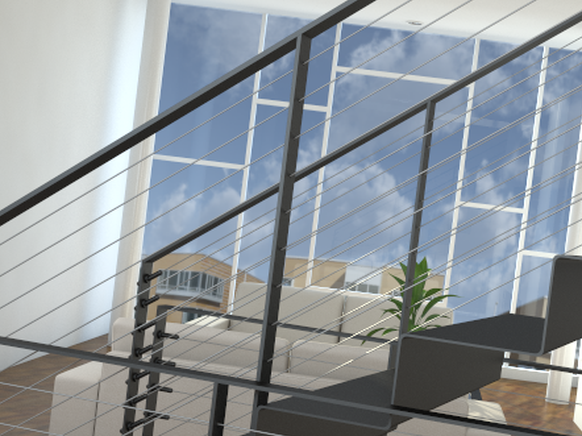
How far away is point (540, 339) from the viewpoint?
2.19 metres

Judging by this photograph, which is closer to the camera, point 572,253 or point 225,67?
point 572,253

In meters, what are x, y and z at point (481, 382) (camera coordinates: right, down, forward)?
(0.43, 0.38, 2.63)

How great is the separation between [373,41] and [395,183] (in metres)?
1.04

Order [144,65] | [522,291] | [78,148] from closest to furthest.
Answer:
[78,148] → [144,65] → [522,291]

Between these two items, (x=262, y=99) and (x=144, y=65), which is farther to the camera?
(x=262, y=99)

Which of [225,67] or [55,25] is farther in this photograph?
[225,67]

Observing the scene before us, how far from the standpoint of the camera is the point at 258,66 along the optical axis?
84.0 inches

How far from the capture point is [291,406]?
2.10m

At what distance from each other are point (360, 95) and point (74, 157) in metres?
2.37

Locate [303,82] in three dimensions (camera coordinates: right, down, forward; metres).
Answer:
(0.02, -0.24, 2.11)

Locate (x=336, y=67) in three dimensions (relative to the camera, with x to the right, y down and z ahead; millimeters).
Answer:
(332, -1085, 8487)

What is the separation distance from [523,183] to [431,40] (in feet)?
4.05

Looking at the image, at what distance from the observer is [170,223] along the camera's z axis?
864cm

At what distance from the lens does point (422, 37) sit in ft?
27.7

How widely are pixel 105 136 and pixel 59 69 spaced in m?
1.12

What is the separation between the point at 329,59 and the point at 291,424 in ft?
21.3

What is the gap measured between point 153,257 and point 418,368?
121cm

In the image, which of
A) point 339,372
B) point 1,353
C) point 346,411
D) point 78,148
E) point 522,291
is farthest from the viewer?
point 522,291

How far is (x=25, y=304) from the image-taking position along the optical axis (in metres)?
6.46

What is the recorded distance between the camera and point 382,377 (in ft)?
8.62

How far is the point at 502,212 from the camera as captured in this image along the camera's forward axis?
8.38m

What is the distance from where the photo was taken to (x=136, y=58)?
8179mm
